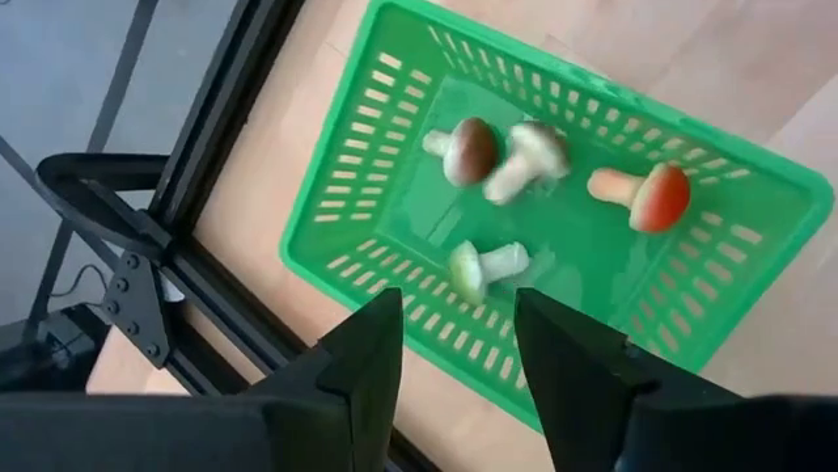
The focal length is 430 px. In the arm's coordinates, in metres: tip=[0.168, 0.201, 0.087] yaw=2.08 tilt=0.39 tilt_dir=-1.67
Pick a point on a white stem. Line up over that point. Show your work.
White stem: at (504, 262)
Going straight down, the gripper lands at: (506, 261)
Offset right in the image ≈ 0.000 m
Offset up in the image ≈ 0.000 m
Image right, in the arm's axes = (cos(yaw), sin(yaw)) = (cos(2.08), sin(2.08)) = (-0.487, 0.873)
Image up, in the arm's axes = (-sin(yaw), cos(yaw)) = (-0.873, -0.487)
Move = offset right * image right + offset up * image up = 0.000 * (-0.487, 0.873) + 0.000 * (-0.873, -0.487) = (0.000, 0.000) m
New position = tip + move = (0.168, 0.201) + (0.000, 0.000) = (0.168, 0.201) m
Distance to move = sqrt(0.000^2 + 0.000^2) = 0.000 m
Lined up to begin with (within 0.02 m)? 0.000 < 0.02, so yes
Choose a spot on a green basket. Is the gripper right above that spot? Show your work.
Green basket: at (671, 286)
Going straight down, the gripper lands at: (506, 261)
Offset right in the image ≈ 0.064 m
Offset up in the image ≈ -0.006 m
Image right, in the arm's axes = (cos(yaw), sin(yaw)) = (cos(2.08), sin(2.08)) = (-0.487, 0.873)
Image up, in the arm's axes = (-sin(yaw), cos(yaw)) = (-0.873, -0.487)
Move = offset right * image right + offset up * image up = 0.064 * (-0.487, 0.873) + (-0.006) * (-0.873, -0.487) = (-0.026, 0.059) m
New position = tip + move = (0.168, 0.201) + (-0.026, 0.059) = (0.142, 0.260) m
Distance to move = sqrt((-0.026)^2 + 0.059^2) = 0.064 m
Lined up (within 0.02 m)? 0.064 >= 0.02, so no
